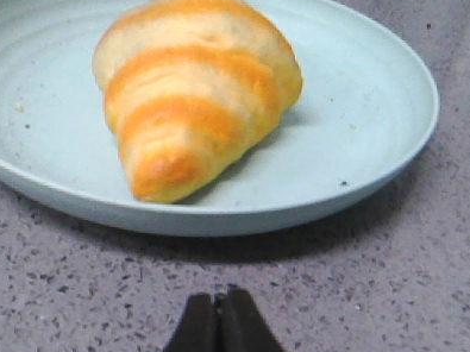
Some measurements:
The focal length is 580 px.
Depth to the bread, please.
0.205m
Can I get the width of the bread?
0.075m
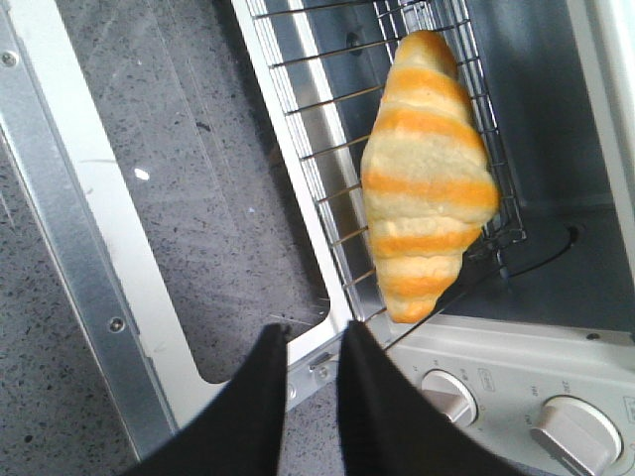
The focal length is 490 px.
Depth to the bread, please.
0.235m
